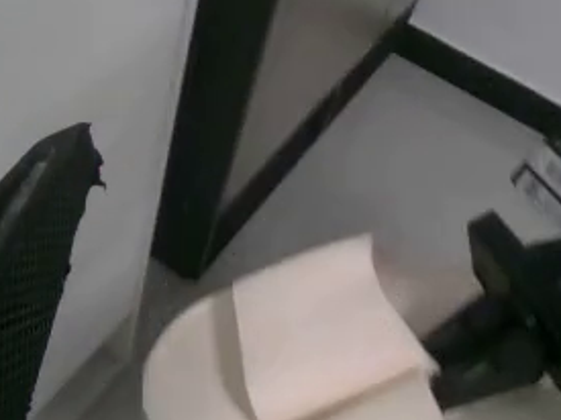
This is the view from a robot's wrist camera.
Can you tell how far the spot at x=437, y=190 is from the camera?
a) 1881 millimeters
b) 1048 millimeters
b
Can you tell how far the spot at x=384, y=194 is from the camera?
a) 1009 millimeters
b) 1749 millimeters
a
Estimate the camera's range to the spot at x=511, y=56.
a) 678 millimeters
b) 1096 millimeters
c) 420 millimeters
b
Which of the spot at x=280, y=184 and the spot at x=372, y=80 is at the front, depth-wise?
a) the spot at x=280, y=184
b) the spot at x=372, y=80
a
